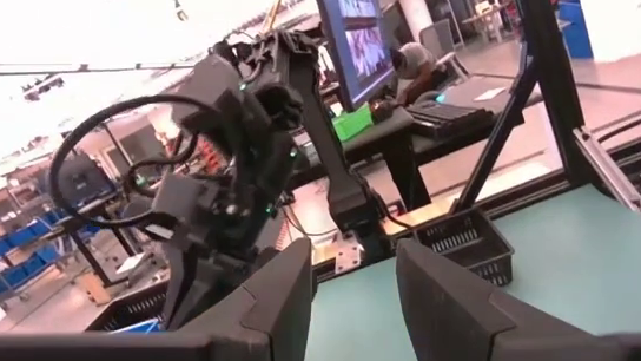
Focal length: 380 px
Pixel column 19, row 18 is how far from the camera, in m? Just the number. 3.431
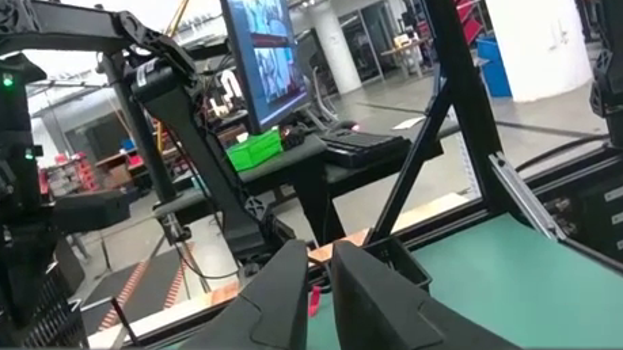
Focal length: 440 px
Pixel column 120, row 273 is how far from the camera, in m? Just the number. 3.516
